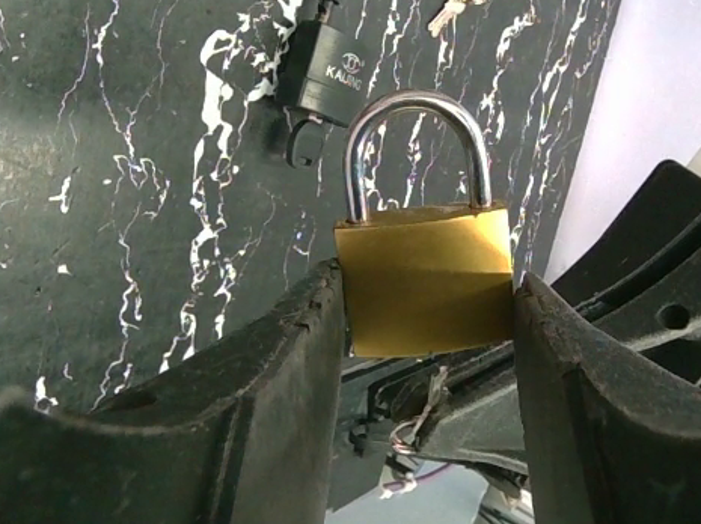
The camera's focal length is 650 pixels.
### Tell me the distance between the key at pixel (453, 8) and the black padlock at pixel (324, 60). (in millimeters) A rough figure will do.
Best guess: 153 millimetres.

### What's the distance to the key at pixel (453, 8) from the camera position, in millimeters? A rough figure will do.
Somewhere near 468 millimetres.

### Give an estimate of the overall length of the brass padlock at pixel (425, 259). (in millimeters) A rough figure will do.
56 millimetres, roughly.

